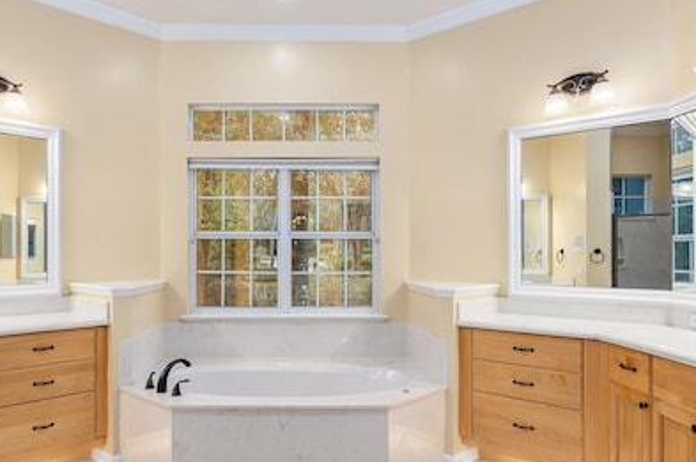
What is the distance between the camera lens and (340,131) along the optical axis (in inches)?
158

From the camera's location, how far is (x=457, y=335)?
3.37 meters

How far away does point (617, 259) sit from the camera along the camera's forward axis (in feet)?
11.0

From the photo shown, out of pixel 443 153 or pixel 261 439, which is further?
pixel 443 153

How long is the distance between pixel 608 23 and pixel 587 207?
1054 millimetres

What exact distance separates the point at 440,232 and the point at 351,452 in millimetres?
1682

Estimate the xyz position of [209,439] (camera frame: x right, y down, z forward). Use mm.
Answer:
(-725, 1091, 2748)

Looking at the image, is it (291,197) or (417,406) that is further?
(291,197)

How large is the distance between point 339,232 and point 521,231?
4.03 feet

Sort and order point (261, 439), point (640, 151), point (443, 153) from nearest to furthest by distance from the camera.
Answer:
point (261, 439)
point (640, 151)
point (443, 153)

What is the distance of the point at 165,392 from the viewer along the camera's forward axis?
9.70 ft

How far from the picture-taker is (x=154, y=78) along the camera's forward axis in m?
3.77

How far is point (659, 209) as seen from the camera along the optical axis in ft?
10.6

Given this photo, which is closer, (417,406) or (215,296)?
(417,406)

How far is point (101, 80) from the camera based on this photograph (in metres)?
3.53

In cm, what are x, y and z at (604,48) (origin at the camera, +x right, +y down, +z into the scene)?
(145, -104, 340)

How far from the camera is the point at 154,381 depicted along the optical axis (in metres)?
3.15

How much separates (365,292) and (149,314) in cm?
155

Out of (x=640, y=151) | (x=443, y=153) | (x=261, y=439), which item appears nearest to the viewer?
(x=261, y=439)

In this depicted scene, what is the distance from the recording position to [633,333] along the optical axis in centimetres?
286

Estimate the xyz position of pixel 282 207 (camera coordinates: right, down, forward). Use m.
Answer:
(-0.49, -0.16, 3.98)

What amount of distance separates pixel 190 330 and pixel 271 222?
98 cm

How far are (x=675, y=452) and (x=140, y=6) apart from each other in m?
3.80
